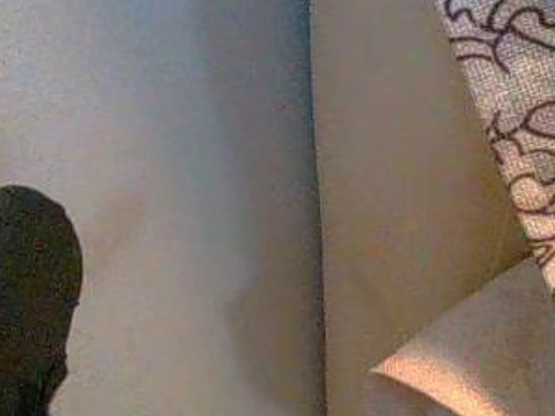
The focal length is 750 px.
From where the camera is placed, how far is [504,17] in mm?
164

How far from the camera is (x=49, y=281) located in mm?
88

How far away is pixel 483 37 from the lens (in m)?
0.168

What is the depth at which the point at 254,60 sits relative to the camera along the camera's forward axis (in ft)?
1.223

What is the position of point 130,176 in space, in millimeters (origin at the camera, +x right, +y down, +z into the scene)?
(-75, -16, 382)

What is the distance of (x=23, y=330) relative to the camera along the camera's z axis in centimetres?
7.9

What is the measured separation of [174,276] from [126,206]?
0.226ft

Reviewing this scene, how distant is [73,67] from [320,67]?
0.116 meters

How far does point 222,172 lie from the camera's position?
41.2 centimetres

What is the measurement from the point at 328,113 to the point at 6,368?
31.1 cm

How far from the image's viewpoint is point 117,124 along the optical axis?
35.7 cm

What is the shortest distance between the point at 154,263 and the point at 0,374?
360 millimetres

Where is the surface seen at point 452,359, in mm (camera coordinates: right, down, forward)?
(59, 51, 257)

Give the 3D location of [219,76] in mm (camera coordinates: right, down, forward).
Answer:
(-29, -65, 369)

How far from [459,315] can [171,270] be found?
0.720 feet

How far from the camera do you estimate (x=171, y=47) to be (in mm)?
344

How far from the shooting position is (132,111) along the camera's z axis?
14.05 inches
